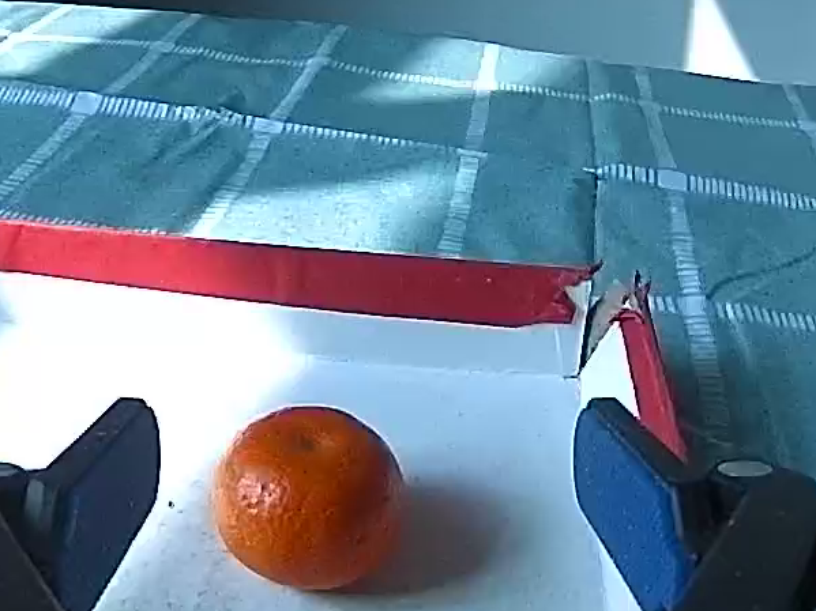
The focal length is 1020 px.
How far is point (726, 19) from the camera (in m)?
0.989
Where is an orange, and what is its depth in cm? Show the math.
Location: (307, 493)
Endpoints: (213, 498), (402, 498)
Span in the image = 402 − 213 = 189 px
Real span ≈ 4.2 cm
Distance from the camera = focal length × real span / span in the image = 1020 × 4.2 / 189 = 22.7 cm
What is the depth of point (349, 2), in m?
1.165
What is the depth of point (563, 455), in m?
0.266
